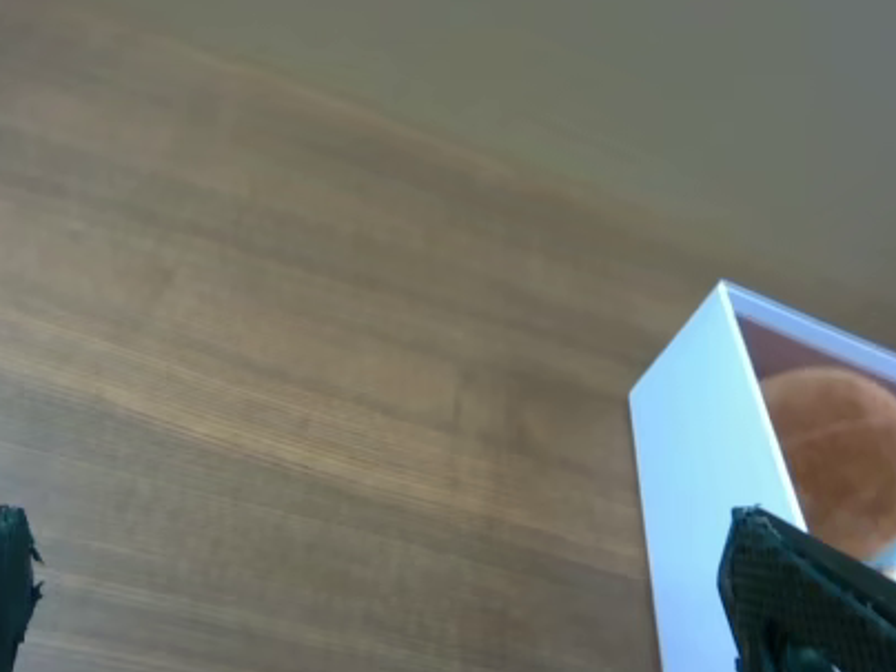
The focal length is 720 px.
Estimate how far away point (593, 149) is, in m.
0.626
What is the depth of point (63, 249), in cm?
36.7
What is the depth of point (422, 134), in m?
0.616
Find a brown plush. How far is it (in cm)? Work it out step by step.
Pixel: (846, 426)
Opposite edges: (825, 367), (886, 544)
Size in pixels = √((886 − 825)² + (544 − 367)²) = 187 px
True size ≈ 8.4 cm
Distance = focal length × true size ÷ size in pixels = 720 × 8.4 ÷ 187 = 32.3 cm
